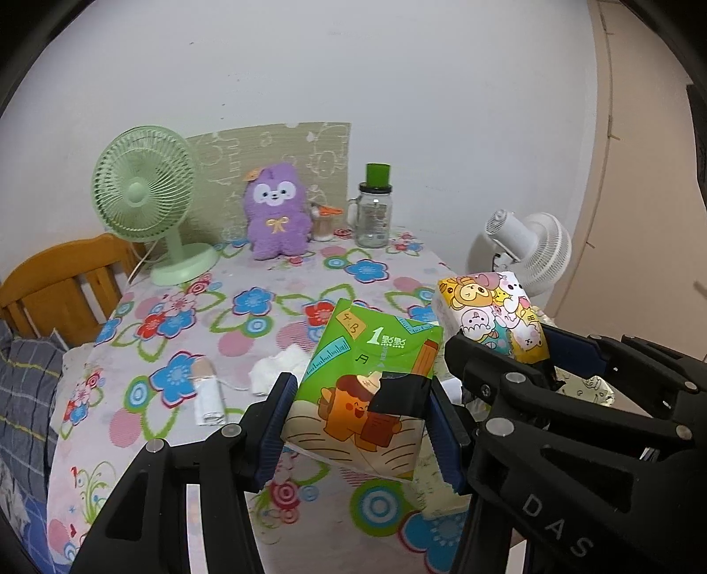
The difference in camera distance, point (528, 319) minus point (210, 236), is -48.7 cm.
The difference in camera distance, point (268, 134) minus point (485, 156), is -16.1 cm.
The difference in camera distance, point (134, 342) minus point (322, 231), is -28.3 cm.
